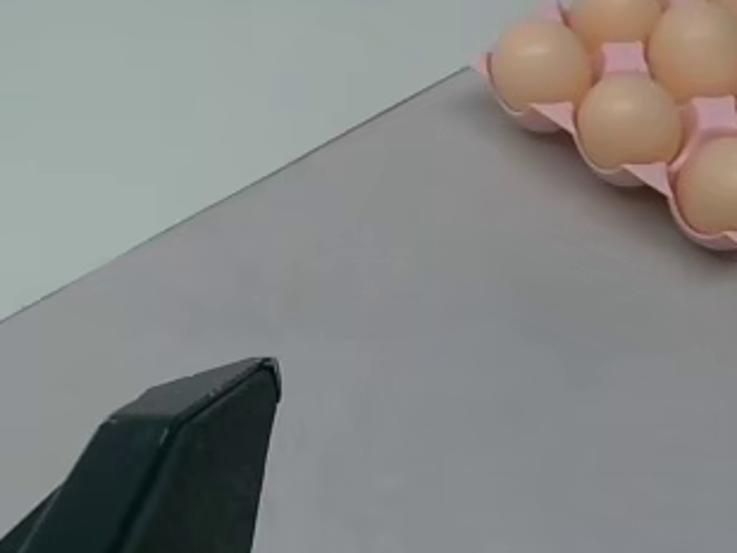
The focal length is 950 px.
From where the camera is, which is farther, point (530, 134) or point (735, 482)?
point (530, 134)

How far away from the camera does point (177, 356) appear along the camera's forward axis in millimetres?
332

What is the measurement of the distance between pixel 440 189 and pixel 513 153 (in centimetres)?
3.7

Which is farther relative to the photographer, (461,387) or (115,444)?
(461,387)

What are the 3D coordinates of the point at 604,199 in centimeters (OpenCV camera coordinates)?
(9.4, -3.1, 37.0)

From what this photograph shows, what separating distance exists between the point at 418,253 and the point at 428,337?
0.039 m

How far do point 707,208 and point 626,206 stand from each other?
0.141 ft

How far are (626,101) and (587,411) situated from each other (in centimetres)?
11.6

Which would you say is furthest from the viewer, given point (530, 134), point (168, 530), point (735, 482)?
point (530, 134)

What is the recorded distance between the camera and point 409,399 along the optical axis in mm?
314

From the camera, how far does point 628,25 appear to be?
0.374m

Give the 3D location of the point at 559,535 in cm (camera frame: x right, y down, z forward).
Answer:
(5.9, 8.0, 28.1)

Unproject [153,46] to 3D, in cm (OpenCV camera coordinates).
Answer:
(-9.2, -10.0, 43.4)

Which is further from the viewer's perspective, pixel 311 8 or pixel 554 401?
pixel 311 8

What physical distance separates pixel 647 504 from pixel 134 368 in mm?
177

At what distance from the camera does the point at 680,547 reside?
0.905 feet

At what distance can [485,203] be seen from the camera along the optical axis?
0.369 metres

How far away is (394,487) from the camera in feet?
0.965

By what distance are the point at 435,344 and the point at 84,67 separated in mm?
207

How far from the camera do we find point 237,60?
42.7 centimetres

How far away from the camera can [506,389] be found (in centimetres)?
31.5

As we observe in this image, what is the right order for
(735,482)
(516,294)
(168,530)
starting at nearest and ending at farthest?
(168,530), (735,482), (516,294)

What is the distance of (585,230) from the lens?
360mm
